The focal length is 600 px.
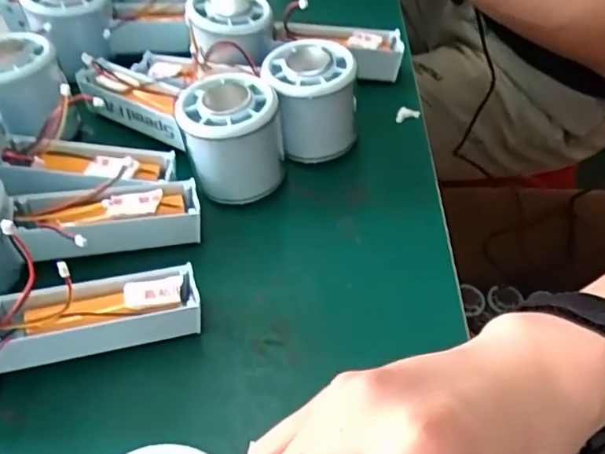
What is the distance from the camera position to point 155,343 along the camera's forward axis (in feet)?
0.97

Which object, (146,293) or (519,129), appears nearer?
(146,293)

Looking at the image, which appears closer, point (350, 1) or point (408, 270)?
point (408, 270)

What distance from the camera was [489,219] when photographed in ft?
2.84

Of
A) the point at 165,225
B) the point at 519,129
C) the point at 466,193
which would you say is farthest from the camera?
the point at 466,193

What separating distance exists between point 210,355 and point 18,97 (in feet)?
0.64

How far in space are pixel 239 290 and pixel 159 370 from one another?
60 mm

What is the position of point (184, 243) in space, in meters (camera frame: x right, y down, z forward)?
(-0.067, 0.010, 0.338)

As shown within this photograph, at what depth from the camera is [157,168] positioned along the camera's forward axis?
346mm

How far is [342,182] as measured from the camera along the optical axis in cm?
38.5

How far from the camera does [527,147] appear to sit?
0.73 m

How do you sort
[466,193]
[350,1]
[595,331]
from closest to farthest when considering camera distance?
1. [595,331]
2. [350,1]
3. [466,193]

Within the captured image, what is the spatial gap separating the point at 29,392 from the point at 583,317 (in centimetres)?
24.8

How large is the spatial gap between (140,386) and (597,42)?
0.48 meters

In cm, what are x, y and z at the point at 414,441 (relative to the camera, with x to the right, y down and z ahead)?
(3.2, 6.1, 16.8)

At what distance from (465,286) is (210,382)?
748mm

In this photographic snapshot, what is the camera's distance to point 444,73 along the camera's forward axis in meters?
0.72

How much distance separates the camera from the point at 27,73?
34.8 centimetres

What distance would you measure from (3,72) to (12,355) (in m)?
0.17

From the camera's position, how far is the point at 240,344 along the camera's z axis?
30.5cm

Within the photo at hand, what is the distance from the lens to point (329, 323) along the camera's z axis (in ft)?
1.04

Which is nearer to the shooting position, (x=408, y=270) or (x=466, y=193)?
(x=408, y=270)

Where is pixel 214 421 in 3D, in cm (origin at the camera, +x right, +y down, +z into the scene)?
(-4.1, 9.1, 27.8)
